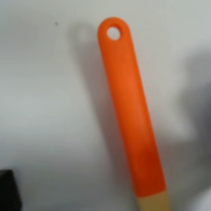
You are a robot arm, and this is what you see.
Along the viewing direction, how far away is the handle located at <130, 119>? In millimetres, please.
About 112 millimetres
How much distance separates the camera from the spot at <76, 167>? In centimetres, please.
About 12.4 centimetres
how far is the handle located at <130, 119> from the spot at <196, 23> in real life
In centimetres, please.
About 5.7 centimetres
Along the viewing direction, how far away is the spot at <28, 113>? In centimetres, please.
About 12.4 centimetres
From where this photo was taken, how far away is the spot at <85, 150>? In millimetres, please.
About 124 millimetres
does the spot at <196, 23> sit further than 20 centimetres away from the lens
No
